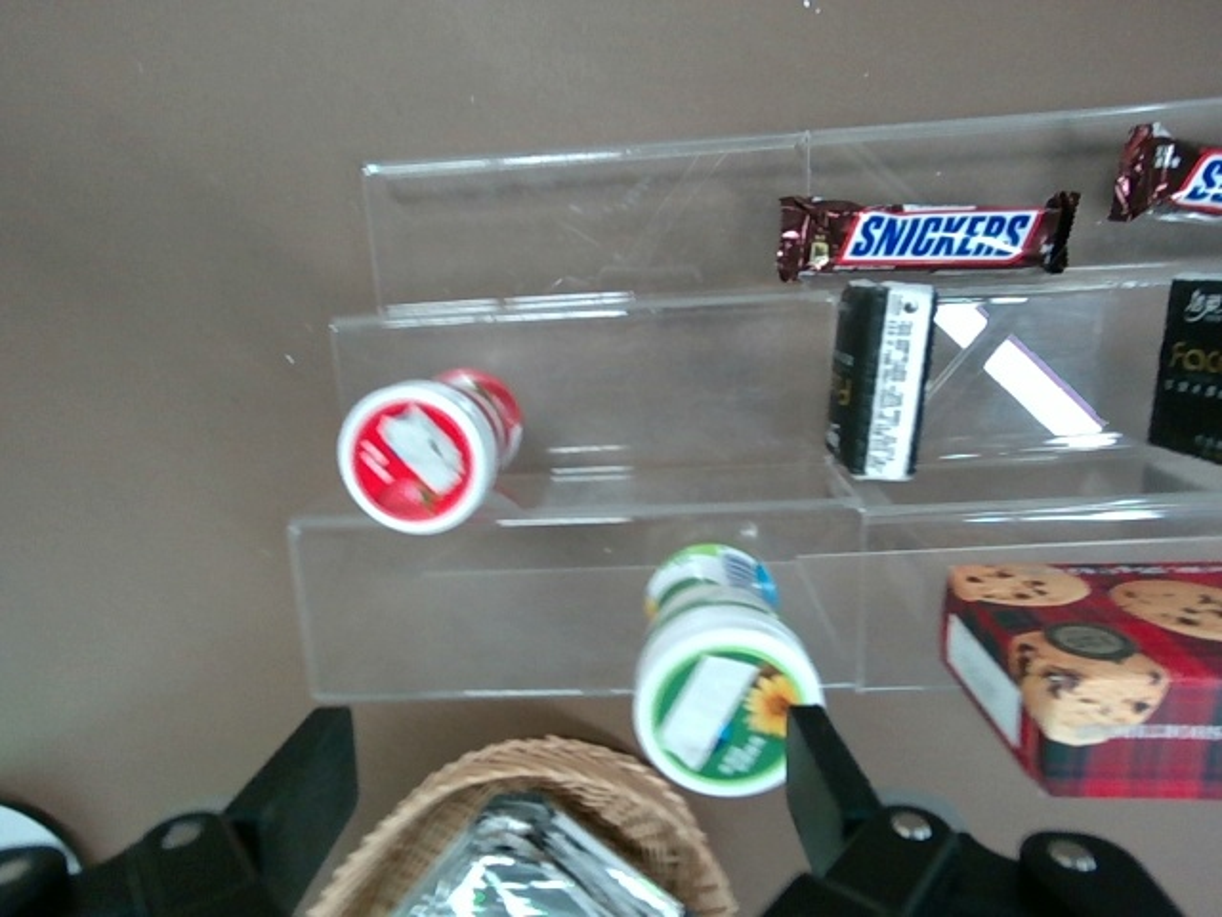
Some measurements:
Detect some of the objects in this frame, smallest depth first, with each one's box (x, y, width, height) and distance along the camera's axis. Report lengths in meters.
red cookie box: [941, 562, 281, 237], 0.205 m
white green plastic bottle: [634, 544, 189, 253], 0.211 m
white red plastic bottle: [338, 369, 185, 166], 0.266 m
black small box: [827, 281, 109, 199], 0.276 m
Snickers bar: [1109, 122, 113, 100], 0.347 m
Snickers bar: [777, 191, 302, 90], 0.367 m
silver foil package: [393, 793, 296, 124], 0.396 m
clear acrylic shelf: [288, 99, 934, 602], 0.425 m
wicker basket: [307, 737, 430, 180], 0.456 m

